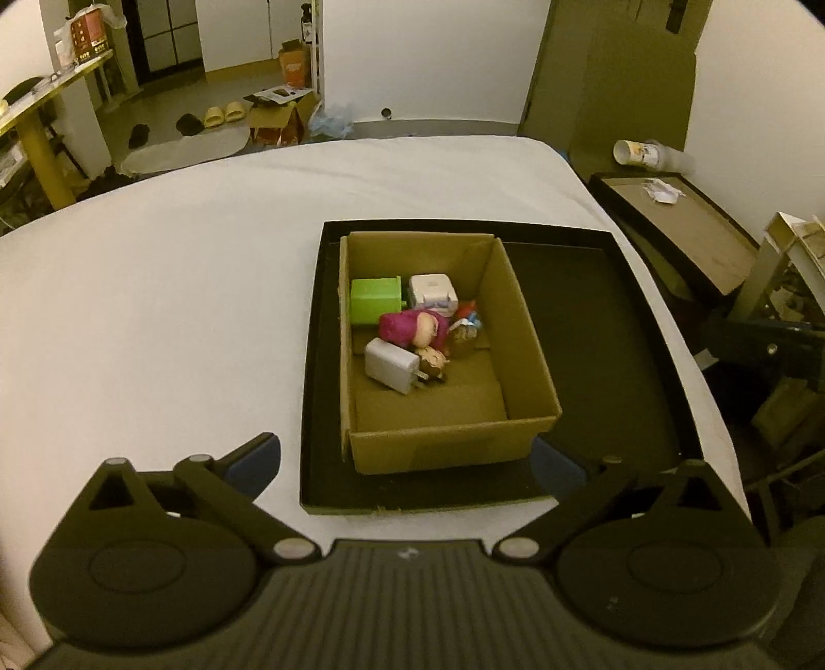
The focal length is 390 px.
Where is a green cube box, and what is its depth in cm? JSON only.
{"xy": [374, 299], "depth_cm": 37.0}
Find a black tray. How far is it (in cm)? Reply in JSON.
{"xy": [623, 401], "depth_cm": 39.0}
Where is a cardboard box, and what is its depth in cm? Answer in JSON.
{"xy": [496, 399], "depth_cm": 36.9}
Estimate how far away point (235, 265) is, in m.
0.464
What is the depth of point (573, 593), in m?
0.045
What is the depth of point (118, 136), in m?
1.553
